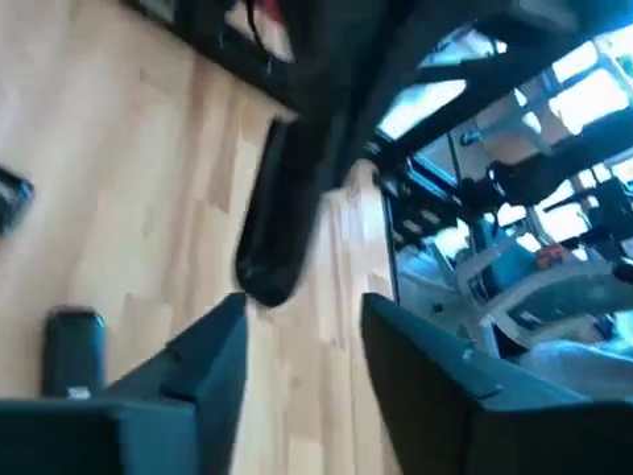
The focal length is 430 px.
(1) Give the along-axis distance from the fingertip plane to the black remote at 74,334. Measure in centimeters. Digits only.
Solution: 17.1
(2) Is the target, the black remote at 74,334, left or right of where the fingers are?
Solution: left
